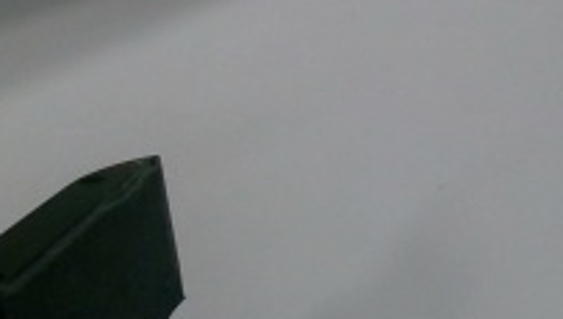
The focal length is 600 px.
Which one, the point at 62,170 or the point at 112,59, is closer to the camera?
the point at 62,170

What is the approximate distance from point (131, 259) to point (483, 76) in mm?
167

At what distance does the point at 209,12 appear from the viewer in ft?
0.732

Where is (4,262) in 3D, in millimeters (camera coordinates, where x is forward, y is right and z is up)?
(73, -30, -12)

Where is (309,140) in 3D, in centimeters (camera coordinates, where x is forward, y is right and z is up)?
(19.0, 0.9, 0.6)

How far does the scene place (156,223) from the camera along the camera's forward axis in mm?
96

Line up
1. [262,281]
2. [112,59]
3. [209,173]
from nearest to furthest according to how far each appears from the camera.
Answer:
[262,281]
[209,173]
[112,59]

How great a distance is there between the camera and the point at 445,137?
0.197m

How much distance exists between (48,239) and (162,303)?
2.5 centimetres

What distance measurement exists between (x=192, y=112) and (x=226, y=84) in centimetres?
1.6

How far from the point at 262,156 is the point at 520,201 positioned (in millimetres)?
82

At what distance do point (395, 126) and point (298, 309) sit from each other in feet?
0.243

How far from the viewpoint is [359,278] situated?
0.526 feet

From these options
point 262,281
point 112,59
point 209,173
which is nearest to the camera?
point 262,281

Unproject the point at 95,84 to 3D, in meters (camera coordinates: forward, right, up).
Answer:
(0.196, -0.054, 0.022)

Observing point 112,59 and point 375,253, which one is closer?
point 375,253

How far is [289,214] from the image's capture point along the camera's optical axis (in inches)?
6.76

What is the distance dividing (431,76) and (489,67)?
1.01 inches

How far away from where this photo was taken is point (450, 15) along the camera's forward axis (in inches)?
9.42

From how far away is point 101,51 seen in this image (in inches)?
8.10

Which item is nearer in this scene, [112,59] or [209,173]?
[209,173]

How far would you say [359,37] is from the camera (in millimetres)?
224

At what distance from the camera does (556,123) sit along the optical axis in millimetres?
206
